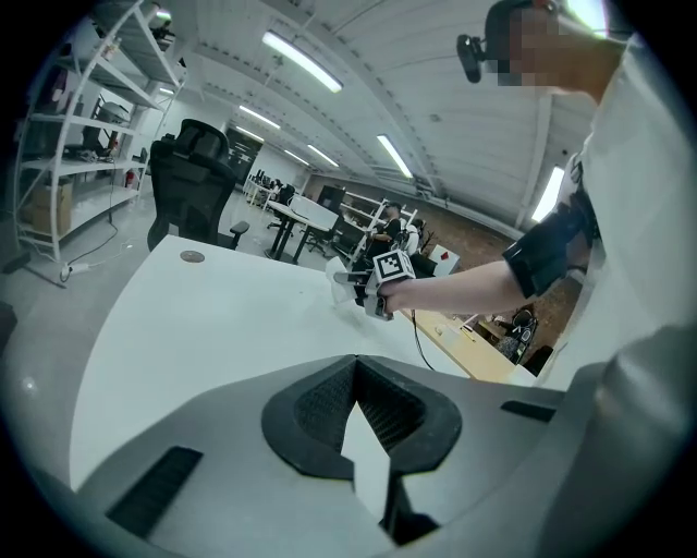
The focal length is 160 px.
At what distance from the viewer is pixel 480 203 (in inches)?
113.95

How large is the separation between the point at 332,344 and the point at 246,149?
7408 mm

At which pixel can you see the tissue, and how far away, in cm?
(342, 293), 44.0 cm

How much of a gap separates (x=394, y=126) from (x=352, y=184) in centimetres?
315.6

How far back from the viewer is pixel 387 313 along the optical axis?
1.277 ft

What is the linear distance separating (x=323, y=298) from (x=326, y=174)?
598.2cm

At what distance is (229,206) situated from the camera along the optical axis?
3.497 metres

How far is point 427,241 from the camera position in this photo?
348.8 cm

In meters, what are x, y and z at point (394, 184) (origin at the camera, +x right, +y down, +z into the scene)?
(1.181, -2.540, 4.171)

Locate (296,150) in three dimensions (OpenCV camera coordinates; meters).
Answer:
(-1.919, -4.327, 4.739)

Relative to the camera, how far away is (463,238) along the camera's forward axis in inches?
128.64

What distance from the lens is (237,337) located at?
210 mm

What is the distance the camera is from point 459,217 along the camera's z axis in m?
3.369

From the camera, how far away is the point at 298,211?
7.001ft

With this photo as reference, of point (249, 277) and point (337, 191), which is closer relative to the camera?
point (249, 277)

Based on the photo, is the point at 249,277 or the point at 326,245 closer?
the point at 249,277

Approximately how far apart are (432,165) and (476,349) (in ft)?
11.275
